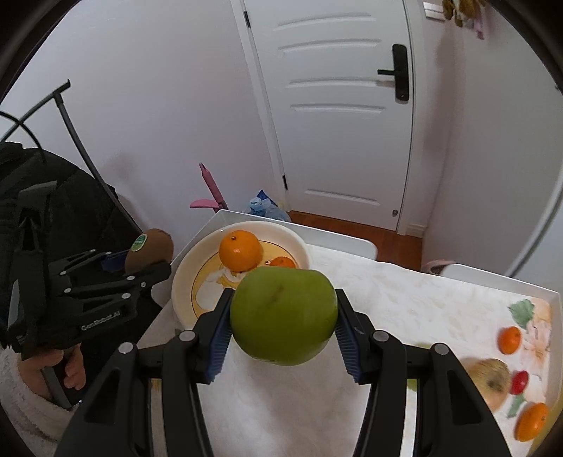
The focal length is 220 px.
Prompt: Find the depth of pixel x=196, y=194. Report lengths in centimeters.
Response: Roughly 86.3 centimeters

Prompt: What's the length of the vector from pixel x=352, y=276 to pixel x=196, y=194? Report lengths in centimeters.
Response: Roughly 78.2 centimeters

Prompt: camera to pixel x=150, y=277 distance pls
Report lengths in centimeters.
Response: Roughly 16.5 centimeters

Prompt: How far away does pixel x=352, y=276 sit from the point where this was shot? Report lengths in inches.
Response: Roughly 10.9 inches

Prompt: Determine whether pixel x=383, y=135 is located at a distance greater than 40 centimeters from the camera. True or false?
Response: True

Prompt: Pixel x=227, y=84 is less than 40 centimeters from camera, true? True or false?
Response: False

